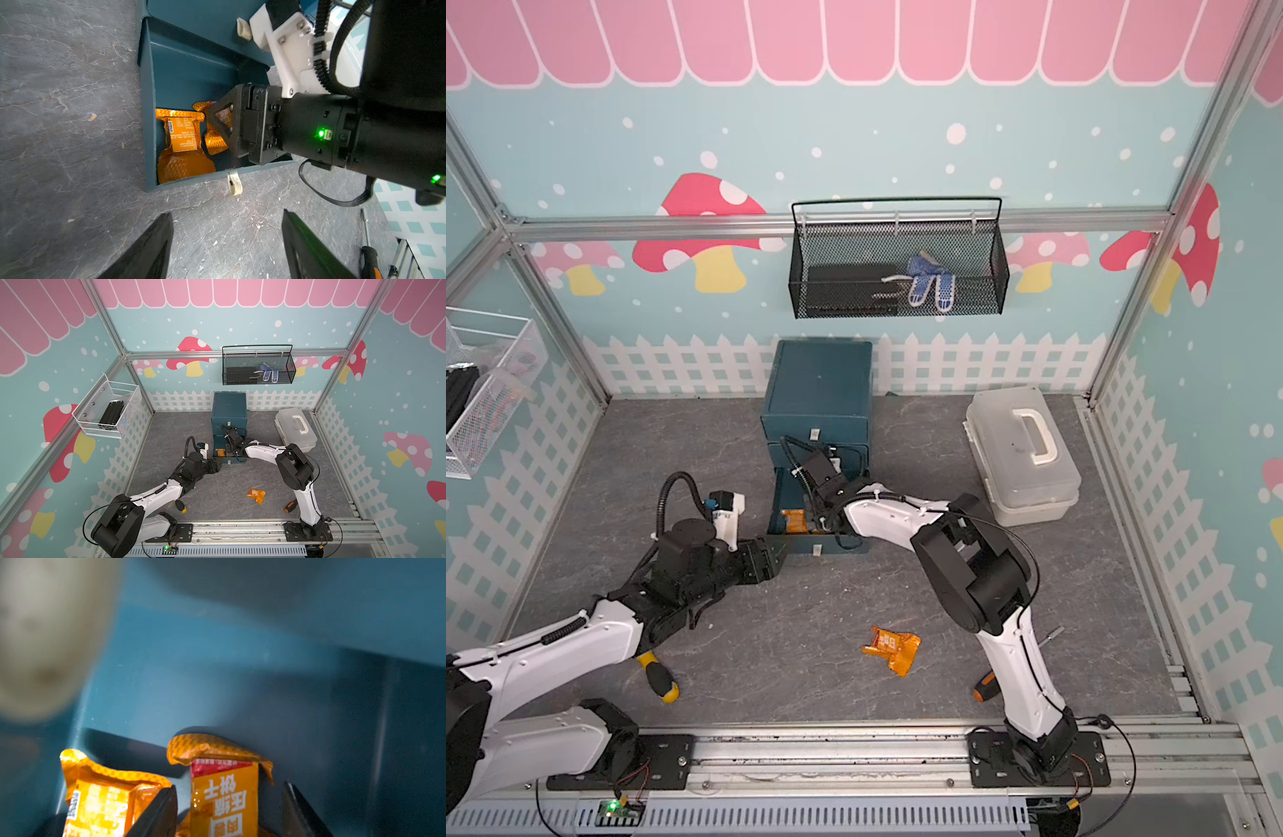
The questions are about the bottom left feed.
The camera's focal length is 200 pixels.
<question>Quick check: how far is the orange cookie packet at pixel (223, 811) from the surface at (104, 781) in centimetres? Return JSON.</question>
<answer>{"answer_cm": 6.4}</answer>
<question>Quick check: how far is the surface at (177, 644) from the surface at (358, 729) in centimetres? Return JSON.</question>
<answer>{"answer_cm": 11.6}</answer>
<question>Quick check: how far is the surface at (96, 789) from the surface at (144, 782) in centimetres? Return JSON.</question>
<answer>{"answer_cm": 2.4}</answer>
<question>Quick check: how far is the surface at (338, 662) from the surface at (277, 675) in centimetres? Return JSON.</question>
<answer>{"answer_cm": 3.5}</answer>
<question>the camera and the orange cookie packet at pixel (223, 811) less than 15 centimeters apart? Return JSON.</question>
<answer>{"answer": true}</answer>
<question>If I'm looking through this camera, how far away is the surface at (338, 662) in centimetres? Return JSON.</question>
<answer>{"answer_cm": 11.6}</answer>
